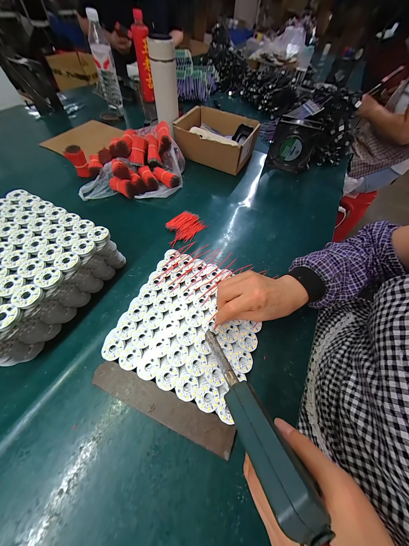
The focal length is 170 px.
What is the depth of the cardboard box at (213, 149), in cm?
55.7
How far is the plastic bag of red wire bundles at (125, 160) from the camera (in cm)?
47.9
